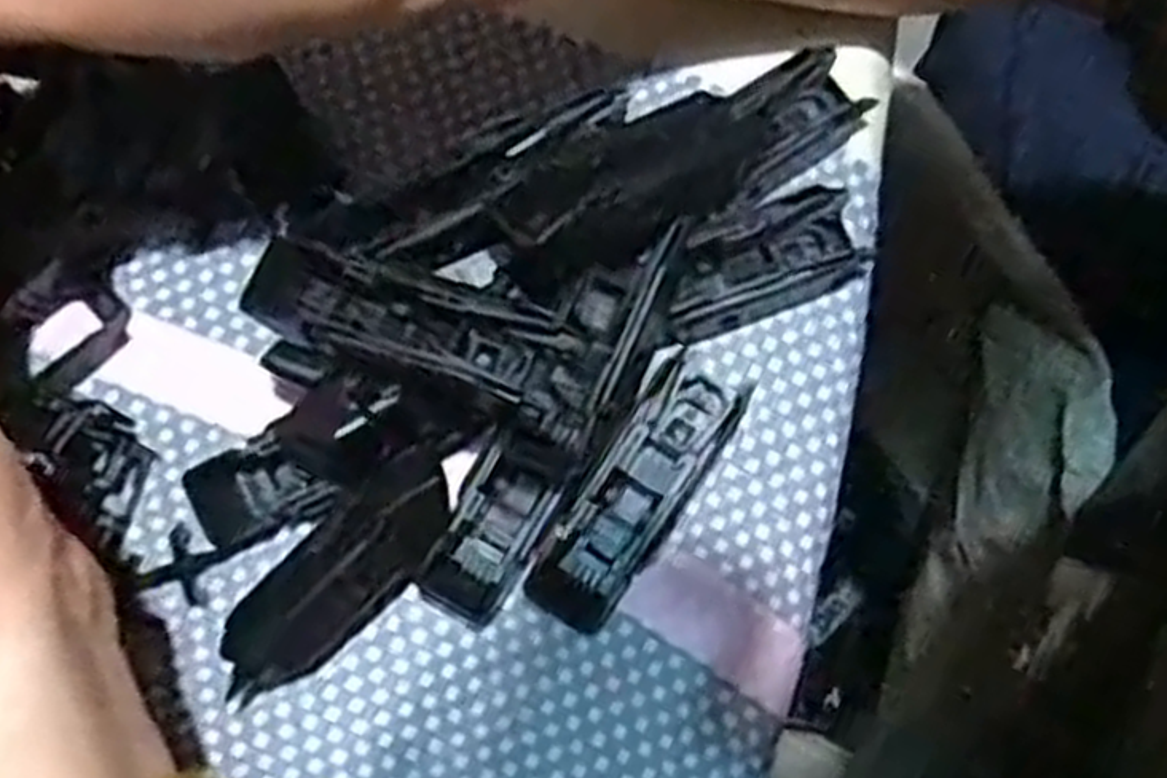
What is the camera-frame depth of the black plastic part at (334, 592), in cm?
28.5
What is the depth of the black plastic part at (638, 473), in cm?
28.7
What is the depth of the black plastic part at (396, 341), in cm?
26.8
